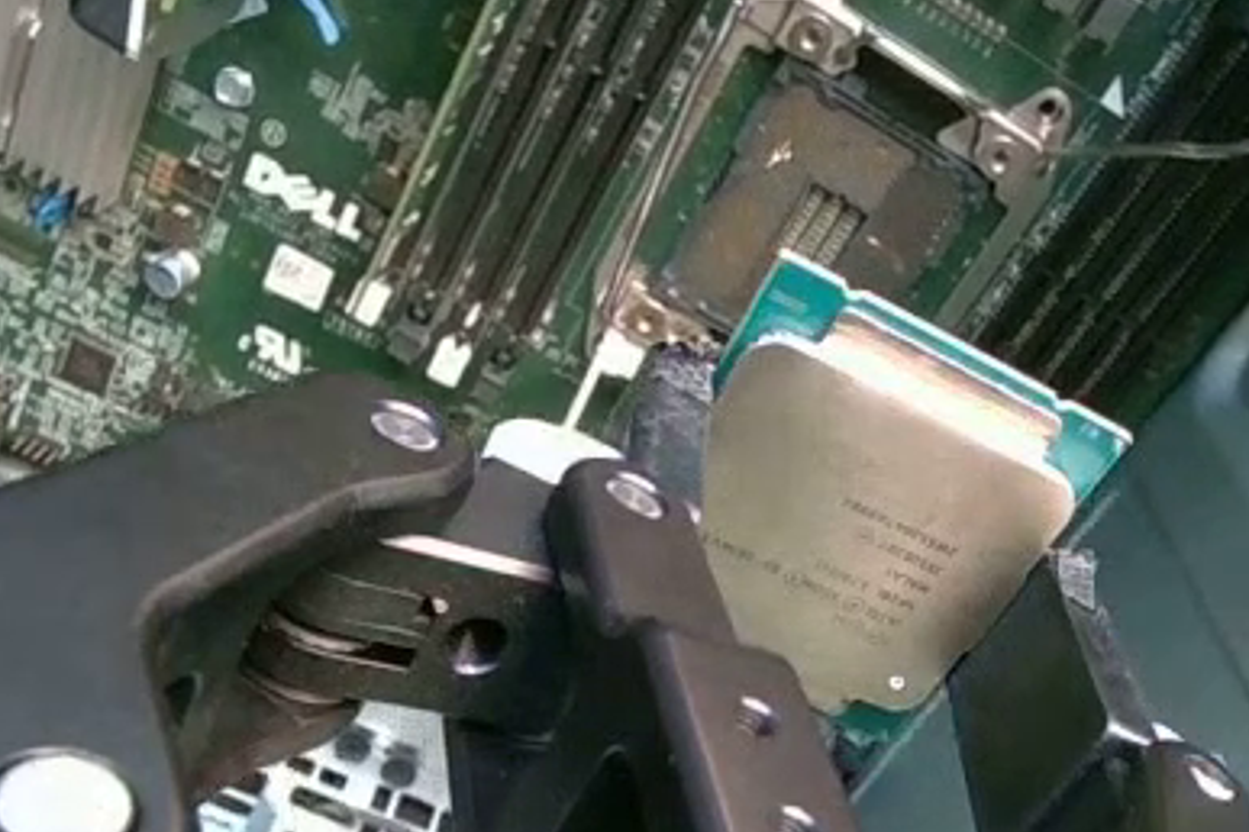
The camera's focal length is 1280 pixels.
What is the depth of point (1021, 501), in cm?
14.5
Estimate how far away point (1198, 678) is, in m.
0.246
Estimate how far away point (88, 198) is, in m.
0.274
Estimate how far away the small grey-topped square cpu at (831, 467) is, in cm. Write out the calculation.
Actual size ~ 4.3 cm
Endpoints: (720, 382), (1007, 601)
Size in the image = sqrt((1007 - 720)**2 + (601 - 382)**2) = 361 px
Distance = focal length * actual size / size in the image = 1280 * 4.3 / 361 = 15.2 cm
